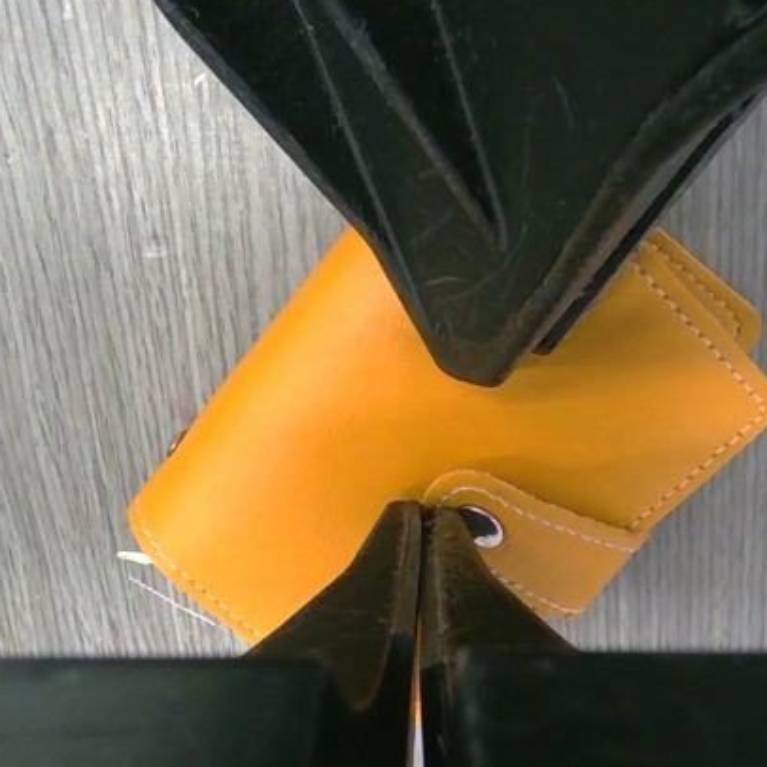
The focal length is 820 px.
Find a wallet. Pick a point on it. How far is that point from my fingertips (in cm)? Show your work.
Where the fingertips would meet: at (417, 523), depth ~ 14.9 cm
Wallet: at (569, 452), depth ~ 14.4 cm
Ahead = object depth - fingertip depth = 14.4 - 14.9 = -0.5 cm
Right of the fingertips ~ 2.7 cm
Down from the fingertips ~ -1.3 cm
Total distance = sqrt(ahead**2 + right**2 + down**2) = sqrt((-0.5)**2 + 2.7**2 + (-1.3)**2) = 3.0 cm
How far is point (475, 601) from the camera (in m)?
0.096
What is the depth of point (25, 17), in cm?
14.4
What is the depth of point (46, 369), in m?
0.165
